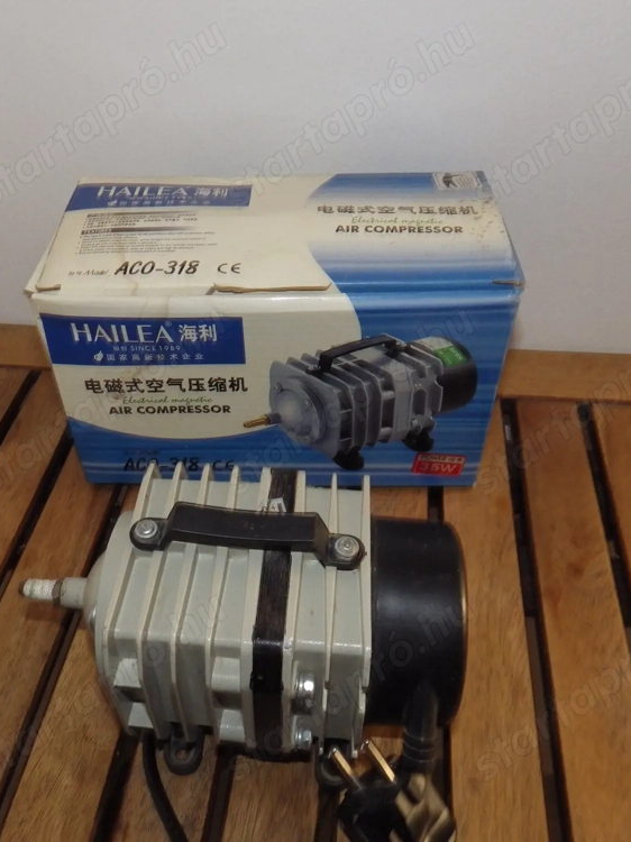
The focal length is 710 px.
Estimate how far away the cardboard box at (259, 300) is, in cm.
48.1
